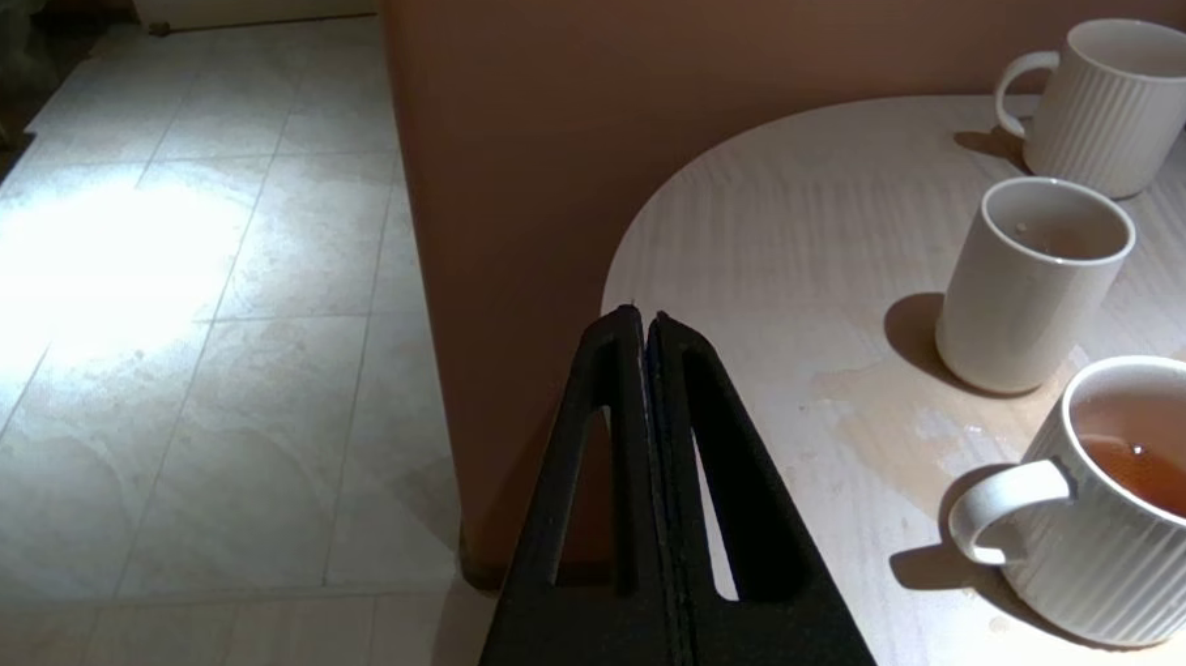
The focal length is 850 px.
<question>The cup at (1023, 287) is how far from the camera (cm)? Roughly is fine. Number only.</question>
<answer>41</answer>
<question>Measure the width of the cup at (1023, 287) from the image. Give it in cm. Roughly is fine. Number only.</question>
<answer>7</answer>
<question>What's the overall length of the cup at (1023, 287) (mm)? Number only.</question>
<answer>118</answer>
